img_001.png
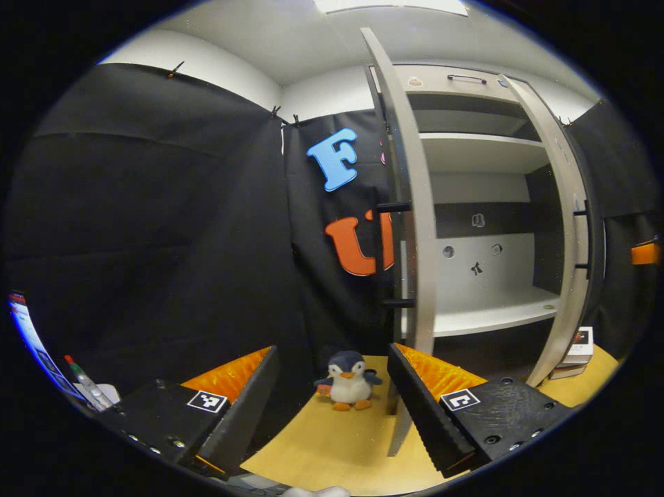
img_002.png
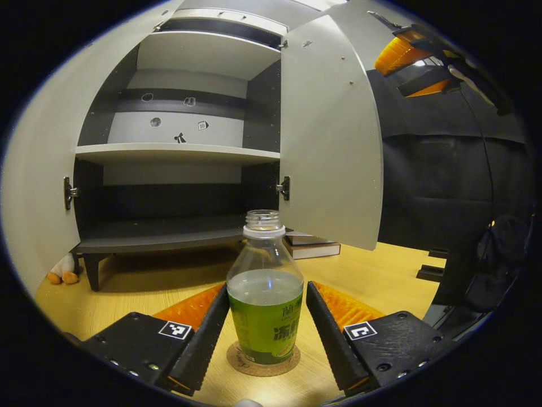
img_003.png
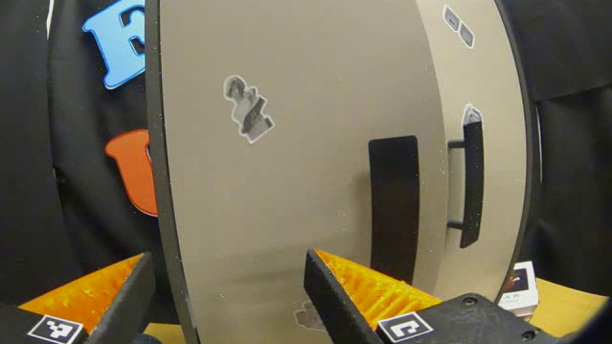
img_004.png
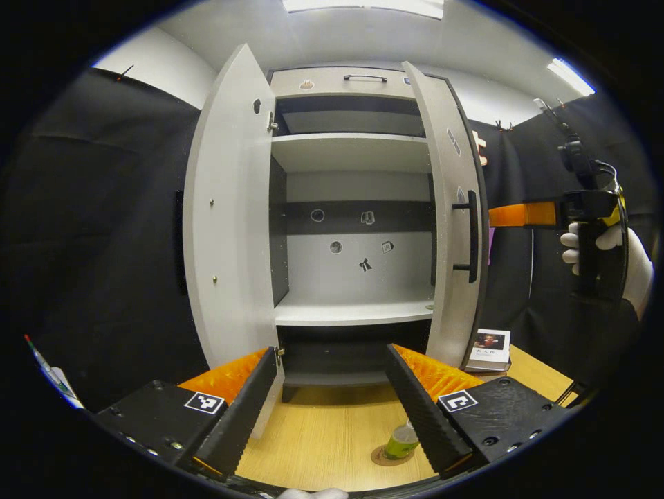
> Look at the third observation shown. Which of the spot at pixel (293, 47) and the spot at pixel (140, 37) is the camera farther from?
The spot at pixel (140, 37) is more distant.
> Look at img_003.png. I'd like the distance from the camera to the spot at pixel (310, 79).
Around 26.3 cm.
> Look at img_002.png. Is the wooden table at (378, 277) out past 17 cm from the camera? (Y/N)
Y.
